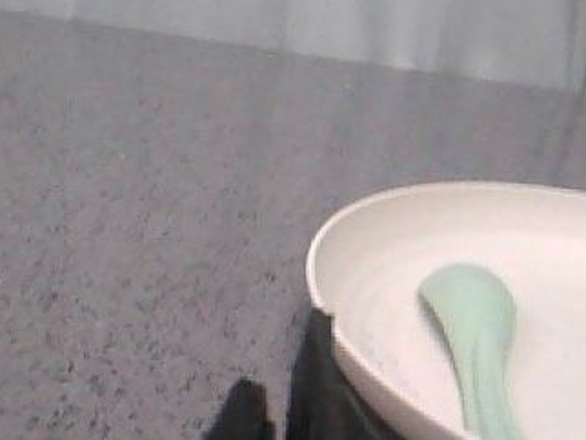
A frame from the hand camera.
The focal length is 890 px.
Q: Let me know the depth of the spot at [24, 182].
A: 43 centimetres
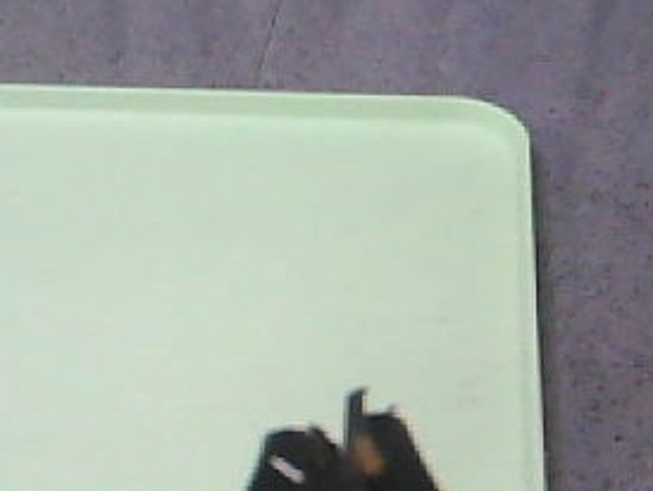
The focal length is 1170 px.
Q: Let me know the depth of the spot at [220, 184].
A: 49 centimetres
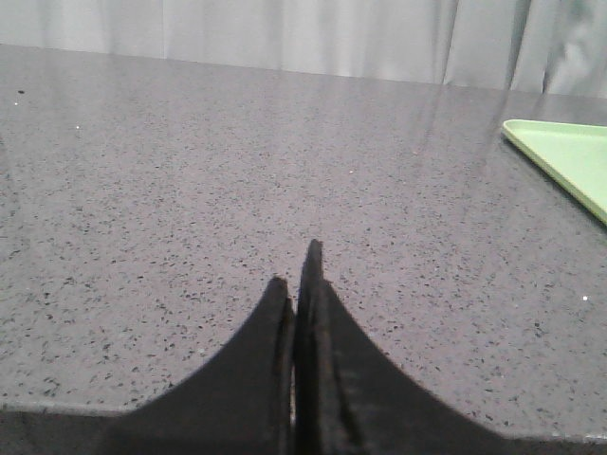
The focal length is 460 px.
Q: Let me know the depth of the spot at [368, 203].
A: 34 centimetres
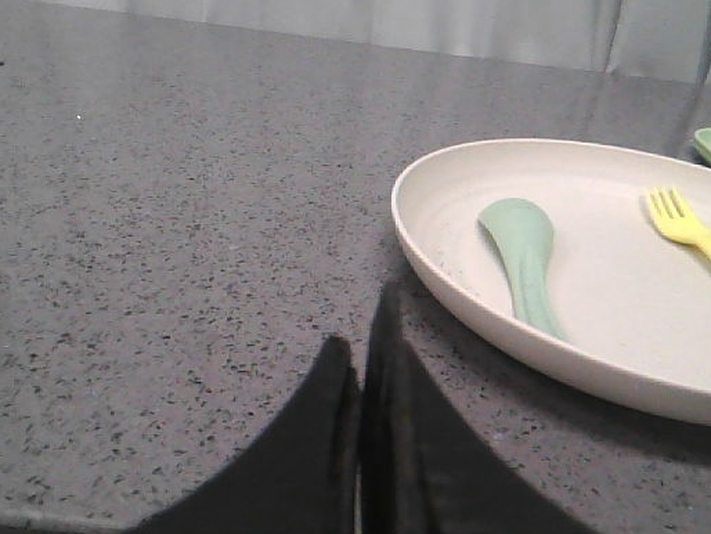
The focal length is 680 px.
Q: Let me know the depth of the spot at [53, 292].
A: 27 centimetres
